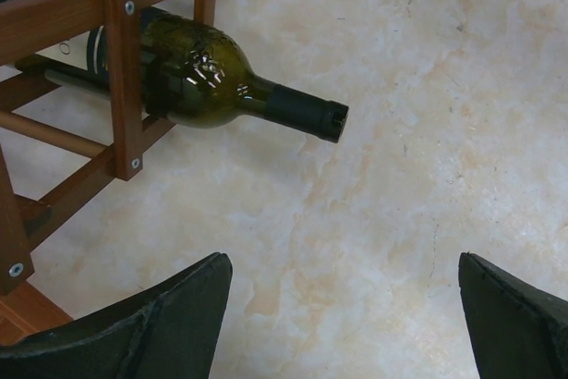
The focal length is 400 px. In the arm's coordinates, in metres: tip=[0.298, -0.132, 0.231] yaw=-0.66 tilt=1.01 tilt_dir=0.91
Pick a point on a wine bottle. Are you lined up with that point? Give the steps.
Wine bottle: at (201, 84)
Where the gripper would land if lowered straight down: (343, 265)
Offset right in the picture ≈ -0.098 m
Offset up in the picture ≈ 0.123 m
Picture right, in the arm's axes = (cos(yaw), sin(yaw)) = (cos(-0.66), sin(-0.66)) = (0.790, -0.613)
Picture up, in the arm's axes = (-sin(yaw), cos(yaw)) = (0.613, 0.790)
Move = offset right × picture right + offset up × picture up = -0.098 × (0.790, -0.613) + 0.123 × (0.613, 0.790) = (-0.002, 0.157) m
New position = tip + move = (0.298, -0.132) + (-0.002, 0.157) = (0.296, 0.025) m
Length of the move = √((-0.002)² + 0.157²) = 0.157 m
Lined up (within 0.02 m)? 0.157 ≥ 0.02, so no
